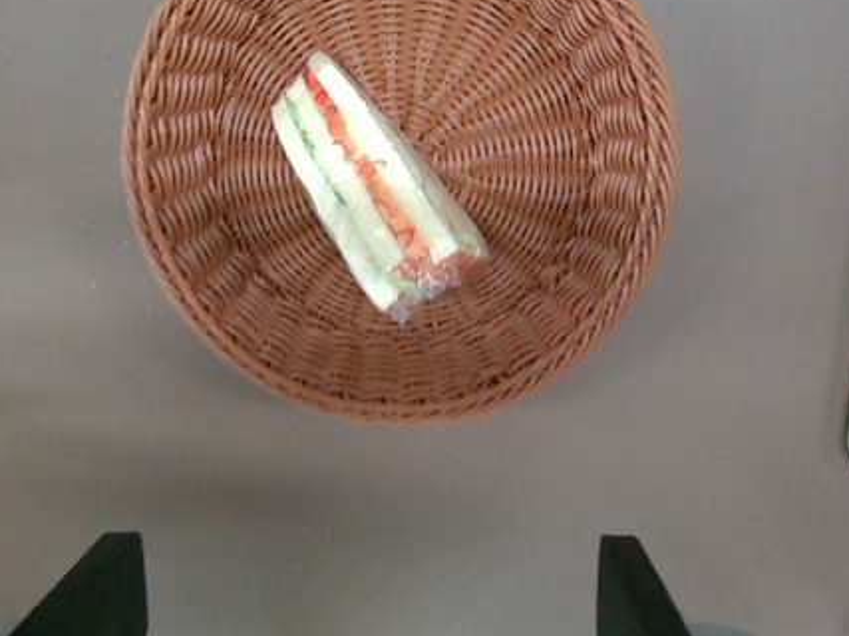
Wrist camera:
Locate the basket and estimate the distance from the camera (mm). Answer: (193, 50), 404 mm
Is the sandwich more than 30 mm in width? (Y/N) Answer: Y
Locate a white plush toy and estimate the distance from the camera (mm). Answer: Not in this picture
